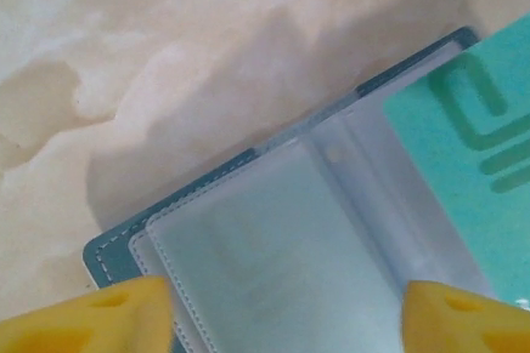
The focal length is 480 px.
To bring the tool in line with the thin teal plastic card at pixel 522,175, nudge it right.
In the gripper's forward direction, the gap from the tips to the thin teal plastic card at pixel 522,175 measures 31 mm.
